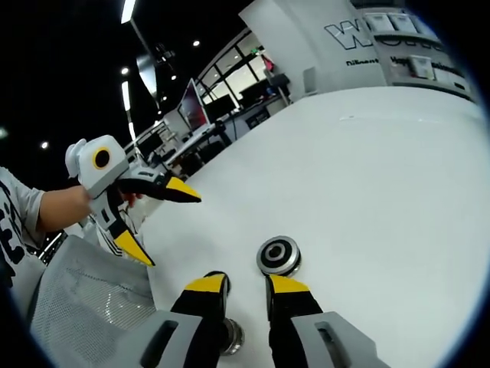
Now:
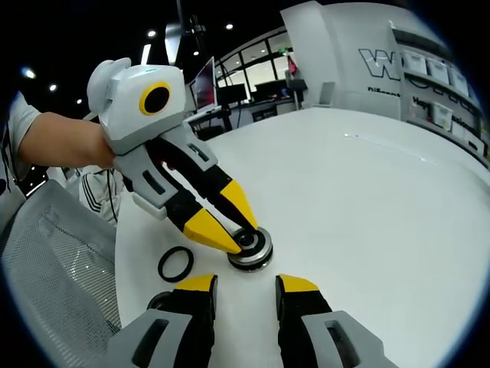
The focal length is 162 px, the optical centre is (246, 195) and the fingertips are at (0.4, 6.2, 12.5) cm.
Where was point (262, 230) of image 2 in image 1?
[285, 238]
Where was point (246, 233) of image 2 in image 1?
[273, 244]
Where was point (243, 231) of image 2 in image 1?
[269, 244]
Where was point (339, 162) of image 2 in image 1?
[340, 149]
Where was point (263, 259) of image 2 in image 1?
[292, 264]
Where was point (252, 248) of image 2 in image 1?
[281, 257]
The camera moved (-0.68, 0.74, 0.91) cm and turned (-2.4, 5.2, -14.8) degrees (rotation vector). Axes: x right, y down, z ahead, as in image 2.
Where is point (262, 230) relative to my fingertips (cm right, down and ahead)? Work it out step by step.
Match in image 1: (285, 238)
Lens distortion: small
Corrected for the turn = (285, 238) rotated by (2.4, -5.2, 14.8) degrees = (259, 237)
Shift in y = 237 - 230 = 7 px, too small to triangulate
Depth by eye ≈ 14.6 cm
Right of the camera = (x - centre x) · depth / focal length = (262 - 246) · 14.6 / 162 = 1.4 cm
Down from the camera = (y - centre y) · depth / focal length = (230 - 195) · 14.6 / 162 = 3.2 cm
Offset = (right, down, depth) - fingertips = (1.4, 3.2, 14.6) - (0.4, 6.2, 12.5) = (1.0, -3.0, 2.1) cm
Would the fingertips close on that exact spot? no
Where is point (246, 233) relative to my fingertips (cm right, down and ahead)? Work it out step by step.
Match in image 1: (273, 244)
Lens distortion: small
Corrected for the turn = (273, 244) rotated by (2.4, -5.2, 14.8) degrees = (246, 240)
Shift in y = 240 - 233 = 7 px, too small to triangulate
Depth by eye ≈ 14.5 cm
Right of the camera = (x - centre x) · depth / focal length = (246 - 246) · 14.5 / 162 = 0.0 cm
Down from the camera = (y - centre y) · depth / focal length = (233 - 195) · 14.5 / 162 = 3.4 cm
Offset = (right, down, depth) - fingertips = (0.0, 3.4, 14.5) - (0.4, 6.2, 12.5) = (-0.4, -2.8, 2.0) cm
Would the fingertips close on that exact spot? no
